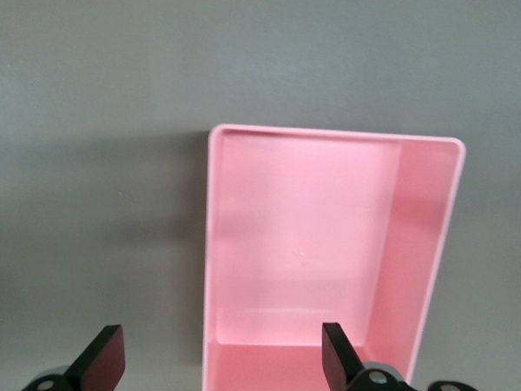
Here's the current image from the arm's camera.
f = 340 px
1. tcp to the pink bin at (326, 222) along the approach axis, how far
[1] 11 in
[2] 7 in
1
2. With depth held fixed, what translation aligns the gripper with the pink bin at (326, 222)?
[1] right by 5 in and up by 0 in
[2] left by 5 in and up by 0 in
1
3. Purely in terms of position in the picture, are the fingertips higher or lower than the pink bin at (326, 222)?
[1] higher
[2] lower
2
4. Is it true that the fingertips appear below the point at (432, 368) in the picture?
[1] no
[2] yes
1
